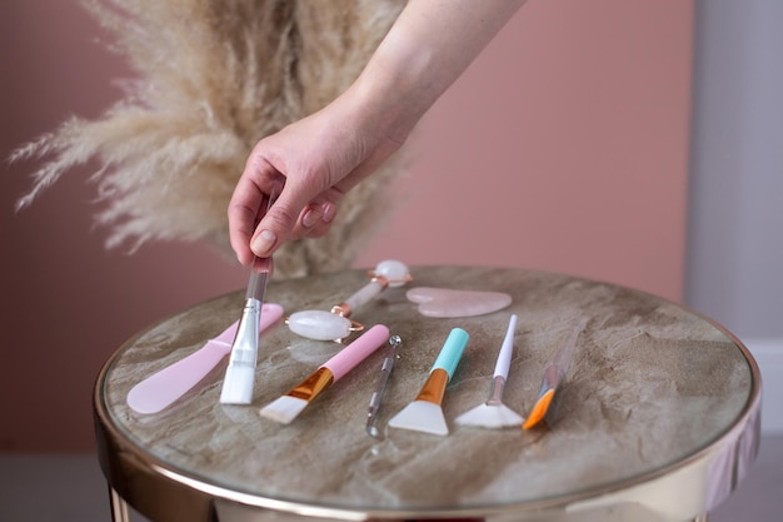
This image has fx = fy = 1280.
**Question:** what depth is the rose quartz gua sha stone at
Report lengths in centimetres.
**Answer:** 102.3cm.

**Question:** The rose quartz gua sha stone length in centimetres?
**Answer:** 8.2cm.

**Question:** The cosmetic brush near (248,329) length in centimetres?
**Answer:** 15.6cm.

